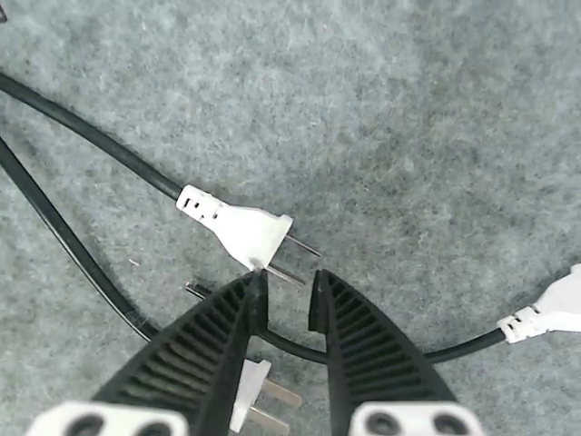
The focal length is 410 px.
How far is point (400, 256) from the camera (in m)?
0.158
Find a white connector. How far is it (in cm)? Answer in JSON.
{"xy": [251, 233], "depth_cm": 14.2}
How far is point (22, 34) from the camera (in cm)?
14.3
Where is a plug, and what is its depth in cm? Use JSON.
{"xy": [252, 381], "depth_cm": 15.3}
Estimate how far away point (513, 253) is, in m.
0.160
